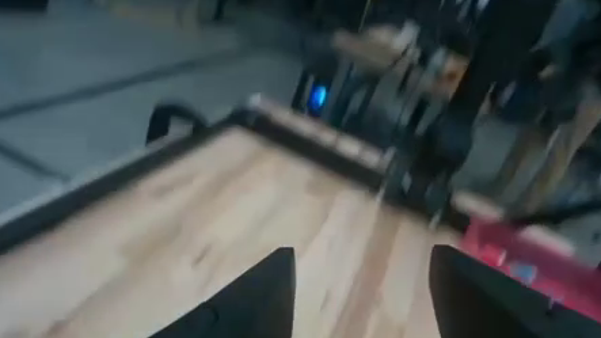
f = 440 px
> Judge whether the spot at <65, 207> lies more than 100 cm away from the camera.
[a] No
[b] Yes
a
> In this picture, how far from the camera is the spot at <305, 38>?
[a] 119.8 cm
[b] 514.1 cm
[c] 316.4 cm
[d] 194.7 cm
b
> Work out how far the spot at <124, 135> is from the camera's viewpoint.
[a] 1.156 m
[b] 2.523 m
b
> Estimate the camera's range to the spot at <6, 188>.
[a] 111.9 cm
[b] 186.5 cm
b
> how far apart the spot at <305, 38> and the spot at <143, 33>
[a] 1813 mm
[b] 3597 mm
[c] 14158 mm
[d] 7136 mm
a
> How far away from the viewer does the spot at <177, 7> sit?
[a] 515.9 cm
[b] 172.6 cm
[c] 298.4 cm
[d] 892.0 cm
a
